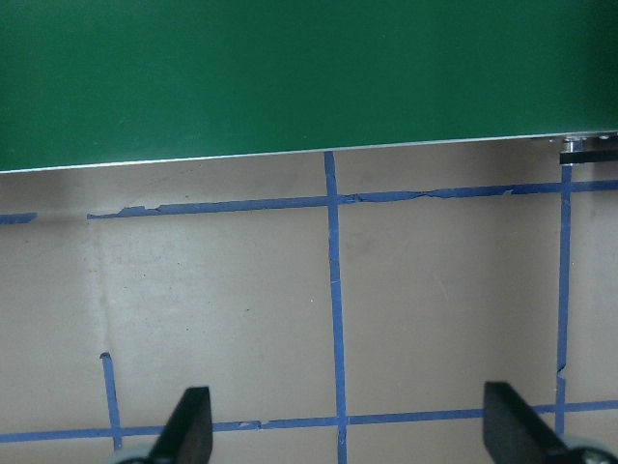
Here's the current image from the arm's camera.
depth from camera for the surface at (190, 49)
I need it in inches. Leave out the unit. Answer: 14
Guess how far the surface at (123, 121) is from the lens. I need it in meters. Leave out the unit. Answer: 0.37
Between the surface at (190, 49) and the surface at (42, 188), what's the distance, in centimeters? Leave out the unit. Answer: 22
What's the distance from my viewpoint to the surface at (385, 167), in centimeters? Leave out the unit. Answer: 45
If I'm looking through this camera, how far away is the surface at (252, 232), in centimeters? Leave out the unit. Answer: 46
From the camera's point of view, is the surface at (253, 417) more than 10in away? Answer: Yes
